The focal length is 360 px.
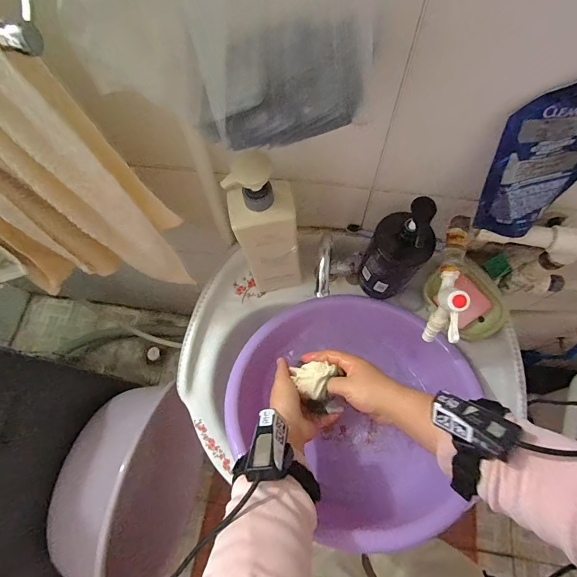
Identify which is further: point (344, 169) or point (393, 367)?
point (393, 367)

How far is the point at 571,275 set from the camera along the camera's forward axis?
2.079 feet

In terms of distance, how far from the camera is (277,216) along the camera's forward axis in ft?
1.407

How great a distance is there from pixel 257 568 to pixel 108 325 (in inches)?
48.59

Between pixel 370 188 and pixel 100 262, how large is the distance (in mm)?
395

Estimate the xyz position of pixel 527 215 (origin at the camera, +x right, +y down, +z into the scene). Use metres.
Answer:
(0.275, -0.084, 0.413)

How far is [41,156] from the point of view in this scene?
0.311 meters

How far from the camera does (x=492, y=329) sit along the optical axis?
0.542 meters

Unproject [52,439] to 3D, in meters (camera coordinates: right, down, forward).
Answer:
(-0.757, 0.482, 1.148)

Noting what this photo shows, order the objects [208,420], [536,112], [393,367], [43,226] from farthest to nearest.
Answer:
[393,367]
[208,420]
[43,226]
[536,112]

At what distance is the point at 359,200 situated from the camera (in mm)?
513

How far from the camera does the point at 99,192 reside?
1.190ft

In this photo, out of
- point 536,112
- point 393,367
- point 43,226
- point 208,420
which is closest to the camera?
point 536,112

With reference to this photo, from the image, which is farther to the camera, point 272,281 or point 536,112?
point 272,281

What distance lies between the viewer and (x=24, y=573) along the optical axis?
3.276 ft

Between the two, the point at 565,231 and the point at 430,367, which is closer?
the point at 565,231

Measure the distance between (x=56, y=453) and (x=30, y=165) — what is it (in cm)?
113.5

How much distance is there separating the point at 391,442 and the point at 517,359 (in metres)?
0.220

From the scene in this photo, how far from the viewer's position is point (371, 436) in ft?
1.809

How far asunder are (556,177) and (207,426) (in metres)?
0.548

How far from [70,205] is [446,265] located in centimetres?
42.9

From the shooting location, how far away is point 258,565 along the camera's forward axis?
11.03 inches

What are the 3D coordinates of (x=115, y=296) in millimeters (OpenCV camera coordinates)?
(-662, 30, 1375)
